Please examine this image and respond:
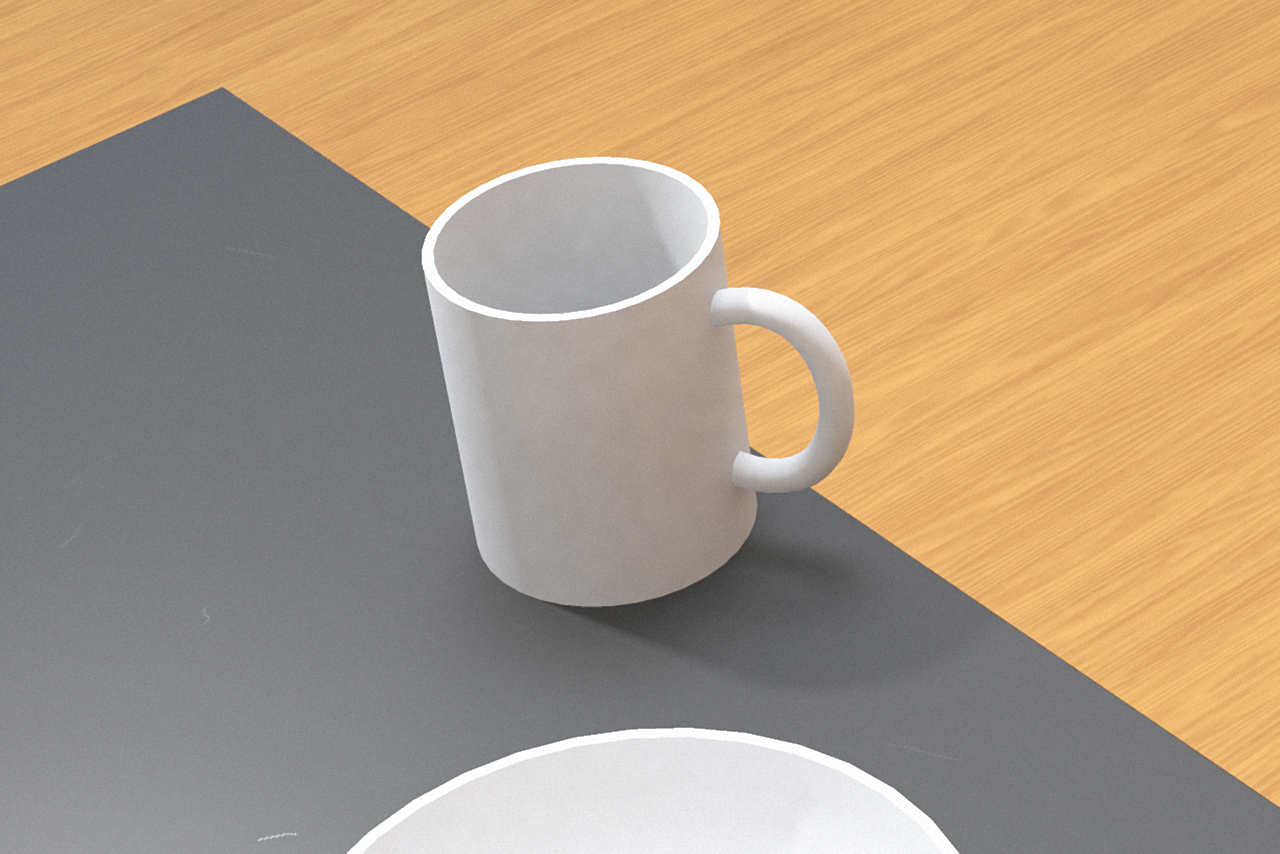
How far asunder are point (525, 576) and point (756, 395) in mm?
1272

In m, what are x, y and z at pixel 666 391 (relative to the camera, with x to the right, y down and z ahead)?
(0.007, -0.010, 0.901)

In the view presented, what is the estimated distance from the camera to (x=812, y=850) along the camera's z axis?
0.801 meters

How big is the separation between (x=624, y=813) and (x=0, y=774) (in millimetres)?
195

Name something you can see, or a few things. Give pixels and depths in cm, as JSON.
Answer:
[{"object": "mug", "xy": [614, 392], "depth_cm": 89.4}]

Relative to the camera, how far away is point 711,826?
81.2 cm

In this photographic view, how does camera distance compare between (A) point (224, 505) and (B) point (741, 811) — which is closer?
(B) point (741, 811)

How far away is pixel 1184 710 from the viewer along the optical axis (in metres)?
1.899

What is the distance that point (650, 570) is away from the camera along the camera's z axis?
36.62 inches

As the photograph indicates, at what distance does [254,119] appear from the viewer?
1188 mm

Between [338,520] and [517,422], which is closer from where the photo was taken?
[517,422]

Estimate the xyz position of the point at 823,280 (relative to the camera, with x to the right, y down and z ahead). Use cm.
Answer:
(12.7, -10.2, 230.8)

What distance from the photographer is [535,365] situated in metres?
0.890

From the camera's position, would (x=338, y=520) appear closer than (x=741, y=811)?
No

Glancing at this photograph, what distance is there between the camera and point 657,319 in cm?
88.8

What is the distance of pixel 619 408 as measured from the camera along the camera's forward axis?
0.897m

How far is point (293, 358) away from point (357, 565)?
0.115 m
